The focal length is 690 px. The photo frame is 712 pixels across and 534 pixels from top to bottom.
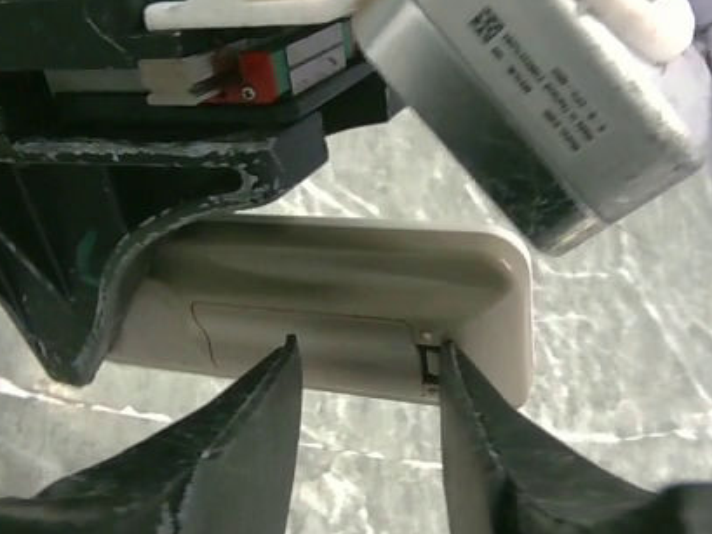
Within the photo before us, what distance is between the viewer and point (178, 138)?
0.108 m

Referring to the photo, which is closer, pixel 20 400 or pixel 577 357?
pixel 20 400

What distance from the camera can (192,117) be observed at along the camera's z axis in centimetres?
11.3

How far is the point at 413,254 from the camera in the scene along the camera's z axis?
0.467ft

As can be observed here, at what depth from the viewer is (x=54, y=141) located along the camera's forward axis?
4.59 inches

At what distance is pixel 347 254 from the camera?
148 millimetres

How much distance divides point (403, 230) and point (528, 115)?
71 mm

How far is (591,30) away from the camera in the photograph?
7.2 cm

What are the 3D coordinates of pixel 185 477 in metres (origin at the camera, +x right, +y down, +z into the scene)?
(-0.020, 0.025, 0.081)

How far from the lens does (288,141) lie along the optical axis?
0.351ft

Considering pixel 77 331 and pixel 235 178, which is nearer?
pixel 235 178

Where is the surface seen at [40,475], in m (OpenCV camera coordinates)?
(-0.132, 0.088, 0.290)

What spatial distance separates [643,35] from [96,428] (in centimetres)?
29.2

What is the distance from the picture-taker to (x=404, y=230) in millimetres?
147

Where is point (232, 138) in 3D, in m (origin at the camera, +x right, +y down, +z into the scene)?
(-0.018, -0.019, 0.104)

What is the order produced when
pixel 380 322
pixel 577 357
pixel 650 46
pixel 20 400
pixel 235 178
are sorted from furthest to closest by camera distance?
pixel 577 357
pixel 20 400
pixel 380 322
pixel 235 178
pixel 650 46

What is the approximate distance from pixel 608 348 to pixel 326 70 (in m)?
0.470

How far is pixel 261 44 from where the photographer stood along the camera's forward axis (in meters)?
0.103

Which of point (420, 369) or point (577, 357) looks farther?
point (577, 357)

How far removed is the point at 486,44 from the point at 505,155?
0.014 m

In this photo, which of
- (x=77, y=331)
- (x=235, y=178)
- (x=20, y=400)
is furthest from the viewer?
(x=20, y=400)

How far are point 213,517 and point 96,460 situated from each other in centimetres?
24.7

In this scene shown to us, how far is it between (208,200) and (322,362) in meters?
0.058
